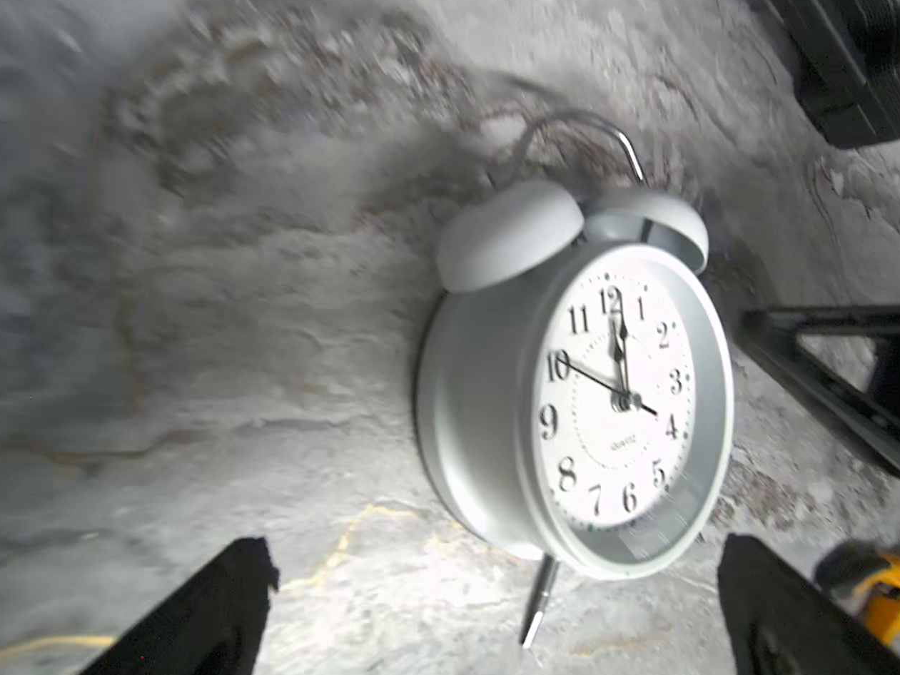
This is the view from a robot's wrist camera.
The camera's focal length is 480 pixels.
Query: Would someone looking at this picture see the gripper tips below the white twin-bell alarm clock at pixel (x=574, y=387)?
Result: Yes.
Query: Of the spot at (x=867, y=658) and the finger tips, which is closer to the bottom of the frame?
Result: The spot at (x=867, y=658) is nearer the bottom of the frame than the finger tips.
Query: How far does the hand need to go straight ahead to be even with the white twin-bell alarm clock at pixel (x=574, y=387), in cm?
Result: It's 6.4 centimetres.
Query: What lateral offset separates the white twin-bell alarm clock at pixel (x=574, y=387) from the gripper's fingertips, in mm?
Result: Estimate: 24 millimetres to the right.
